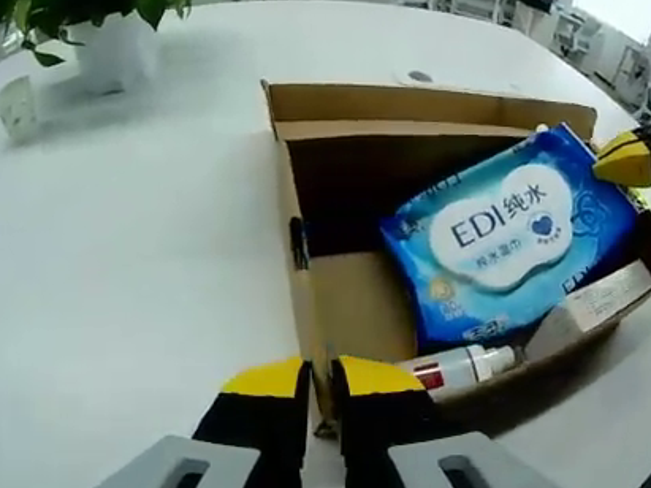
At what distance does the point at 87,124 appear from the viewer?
0.348m

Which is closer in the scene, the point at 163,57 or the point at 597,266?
the point at 597,266

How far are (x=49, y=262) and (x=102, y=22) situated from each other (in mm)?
310

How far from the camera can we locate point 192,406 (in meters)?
0.177

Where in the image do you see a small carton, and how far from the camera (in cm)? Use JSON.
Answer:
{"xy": [599, 298], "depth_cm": 16.1}

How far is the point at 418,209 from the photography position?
8.89 inches

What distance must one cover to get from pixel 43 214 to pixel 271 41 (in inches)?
19.06

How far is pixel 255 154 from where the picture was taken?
32.2cm

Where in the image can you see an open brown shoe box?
(309, 251)

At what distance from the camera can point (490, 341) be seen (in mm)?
183

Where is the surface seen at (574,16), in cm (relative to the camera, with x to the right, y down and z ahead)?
(333.6, -287.4, 270.8)

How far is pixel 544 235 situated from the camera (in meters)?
0.185

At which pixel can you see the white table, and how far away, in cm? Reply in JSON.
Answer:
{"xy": [91, 278], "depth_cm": 22.0}

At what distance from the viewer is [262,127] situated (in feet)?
1.148

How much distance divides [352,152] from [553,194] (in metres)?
0.143

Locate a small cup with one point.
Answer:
(19,103)

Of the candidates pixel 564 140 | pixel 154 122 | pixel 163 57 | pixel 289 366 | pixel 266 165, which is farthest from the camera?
pixel 163 57

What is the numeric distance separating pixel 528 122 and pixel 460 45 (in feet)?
1.434

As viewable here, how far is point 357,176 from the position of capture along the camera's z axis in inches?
8.77

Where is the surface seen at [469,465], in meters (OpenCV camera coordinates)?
(0.029, 0.046, 0.053)

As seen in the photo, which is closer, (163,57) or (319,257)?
(319,257)

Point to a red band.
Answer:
[430,376]

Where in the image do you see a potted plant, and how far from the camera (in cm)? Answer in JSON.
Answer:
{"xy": [116, 41], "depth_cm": 33.3}
